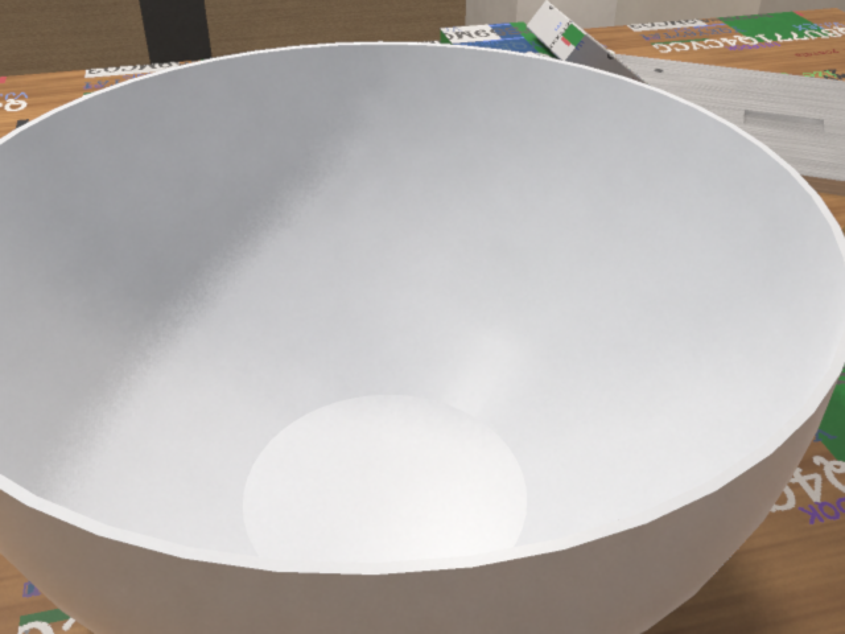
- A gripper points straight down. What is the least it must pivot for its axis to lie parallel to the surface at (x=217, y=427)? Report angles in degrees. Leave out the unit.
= 57
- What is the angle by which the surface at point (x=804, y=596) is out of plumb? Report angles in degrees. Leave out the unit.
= 90
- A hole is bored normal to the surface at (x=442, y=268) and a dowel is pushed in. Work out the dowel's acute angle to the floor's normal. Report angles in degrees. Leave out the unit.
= 45
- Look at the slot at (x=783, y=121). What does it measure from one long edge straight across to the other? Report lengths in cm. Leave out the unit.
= 2.2
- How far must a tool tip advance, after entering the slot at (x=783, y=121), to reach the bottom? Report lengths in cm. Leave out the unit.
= 0.3
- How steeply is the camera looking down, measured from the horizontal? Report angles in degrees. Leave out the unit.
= 37
